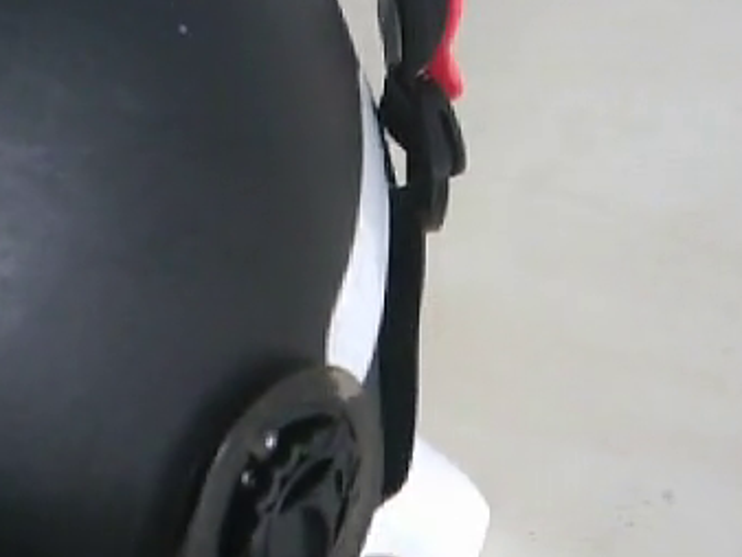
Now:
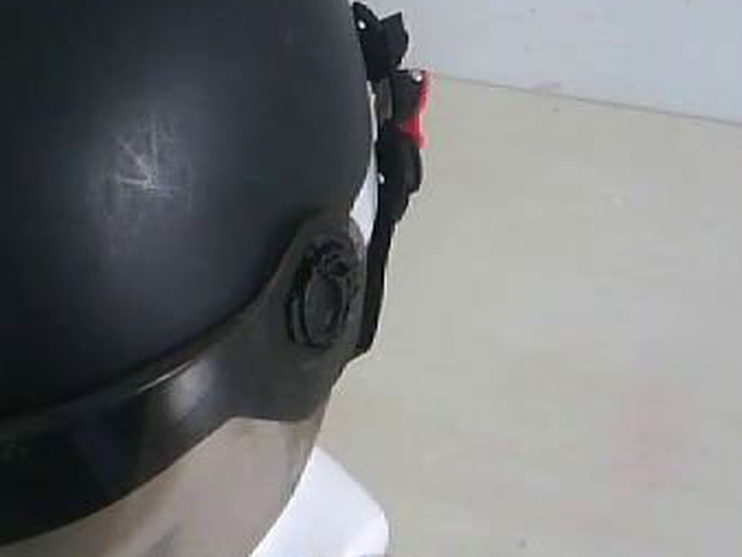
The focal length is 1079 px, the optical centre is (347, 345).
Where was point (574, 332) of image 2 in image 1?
[722, 188]
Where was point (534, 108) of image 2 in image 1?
out of view
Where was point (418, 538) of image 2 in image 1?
[530, 500]
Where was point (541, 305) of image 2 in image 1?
[674, 153]
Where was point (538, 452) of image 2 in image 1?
[684, 369]
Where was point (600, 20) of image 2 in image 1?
out of view
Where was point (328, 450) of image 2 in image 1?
hidden
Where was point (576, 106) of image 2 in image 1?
out of view
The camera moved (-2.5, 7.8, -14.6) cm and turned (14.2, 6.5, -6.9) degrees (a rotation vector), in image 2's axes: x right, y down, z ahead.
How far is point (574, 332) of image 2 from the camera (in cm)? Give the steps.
Same point in image 1: (722, 188)
Lens distortion: small
Corrected for the turn = (722, 188) rotated by (-14.2, -6.5, 6.9) degrees = (589, 495)
Parallax in y = 495 - 332 = 163 px
Pixels from centre = 495 - 345 = 150 px
Depth = (focal length * move down - pixels from centre * move ahead) / parallax = (1079 * 7.8 - 150 * (-14.6)) / 163 = (8416.2 - (-2190)) / 163 = 10606.2 / 163 = 65.1 cm
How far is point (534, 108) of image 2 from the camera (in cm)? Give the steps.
Same point in image 1: out of view, so can't triangulate
Depth: about 77.9 cm
